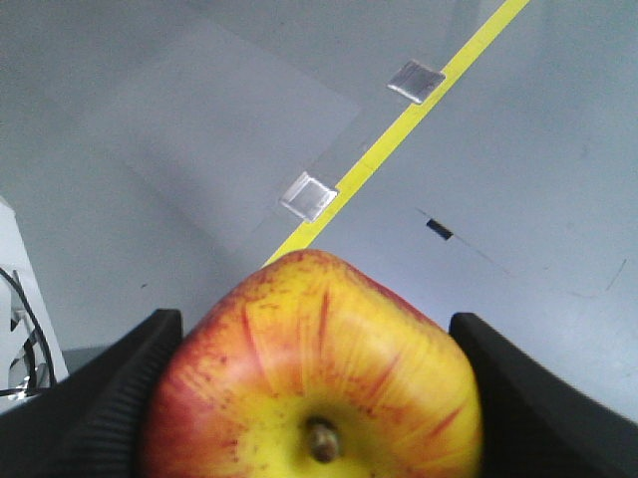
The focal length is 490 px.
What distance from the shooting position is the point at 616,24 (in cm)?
133.0

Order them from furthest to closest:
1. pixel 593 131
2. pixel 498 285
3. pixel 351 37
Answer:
pixel 351 37, pixel 593 131, pixel 498 285

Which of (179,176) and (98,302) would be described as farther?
(179,176)

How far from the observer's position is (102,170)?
1.42 meters

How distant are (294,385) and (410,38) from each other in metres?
1.49

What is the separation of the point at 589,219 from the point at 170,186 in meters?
1.04

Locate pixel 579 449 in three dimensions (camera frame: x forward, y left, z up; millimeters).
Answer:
(66, -35, -31)

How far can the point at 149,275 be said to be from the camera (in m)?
1.24

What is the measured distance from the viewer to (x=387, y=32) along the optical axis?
147.4cm

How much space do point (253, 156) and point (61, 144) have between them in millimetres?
620

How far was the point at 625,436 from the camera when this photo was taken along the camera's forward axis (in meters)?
0.07

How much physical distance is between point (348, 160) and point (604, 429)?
123.2cm

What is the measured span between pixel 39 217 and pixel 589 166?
1.43 meters

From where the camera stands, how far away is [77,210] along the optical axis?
136.9cm

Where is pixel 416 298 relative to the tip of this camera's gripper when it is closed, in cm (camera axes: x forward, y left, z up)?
(97.9, -22.0, -14.2)

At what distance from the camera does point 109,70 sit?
1.63m

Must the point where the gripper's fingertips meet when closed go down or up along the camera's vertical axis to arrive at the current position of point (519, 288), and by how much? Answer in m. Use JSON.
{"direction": "down", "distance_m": 0.115}

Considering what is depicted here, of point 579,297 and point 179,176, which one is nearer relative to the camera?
point 579,297

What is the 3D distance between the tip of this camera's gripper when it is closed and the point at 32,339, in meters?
0.56

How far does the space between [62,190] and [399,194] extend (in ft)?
3.11

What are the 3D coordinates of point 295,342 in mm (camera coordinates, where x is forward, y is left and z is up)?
(96, 4, -23)

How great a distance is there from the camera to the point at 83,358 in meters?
1.17

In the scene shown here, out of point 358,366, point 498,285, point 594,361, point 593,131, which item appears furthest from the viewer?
point 593,131

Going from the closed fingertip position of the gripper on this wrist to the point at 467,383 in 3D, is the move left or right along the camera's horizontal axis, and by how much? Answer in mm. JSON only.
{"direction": "right", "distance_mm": 31}

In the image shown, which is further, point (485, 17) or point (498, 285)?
point (485, 17)

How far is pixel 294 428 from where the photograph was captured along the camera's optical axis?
97 mm

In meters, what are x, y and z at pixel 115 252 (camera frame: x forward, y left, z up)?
(1.286, 0.526, -0.081)
